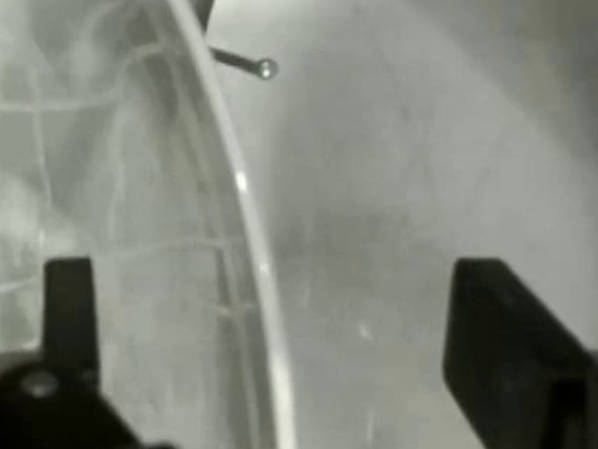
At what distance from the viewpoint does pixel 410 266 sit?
25.0cm

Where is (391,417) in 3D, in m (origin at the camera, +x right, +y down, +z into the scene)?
(0.021, 0.045, 0.262)

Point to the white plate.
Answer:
(79, 130)

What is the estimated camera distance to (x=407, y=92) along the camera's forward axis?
0.244 metres

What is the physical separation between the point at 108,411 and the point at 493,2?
0.130 m

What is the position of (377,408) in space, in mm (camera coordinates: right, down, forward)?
(18, 44, 265)

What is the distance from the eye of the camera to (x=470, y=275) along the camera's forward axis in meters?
0.171

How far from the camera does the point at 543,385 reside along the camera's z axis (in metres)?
0.143

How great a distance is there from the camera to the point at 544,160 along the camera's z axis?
209 millimetres

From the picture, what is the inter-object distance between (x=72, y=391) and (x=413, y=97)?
0.139 metres

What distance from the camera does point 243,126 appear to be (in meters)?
0.287

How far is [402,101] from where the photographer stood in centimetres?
24.5

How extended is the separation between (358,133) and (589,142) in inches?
2.83

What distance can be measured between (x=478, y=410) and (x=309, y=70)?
123 millimetres

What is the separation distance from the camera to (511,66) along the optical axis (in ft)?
0.706
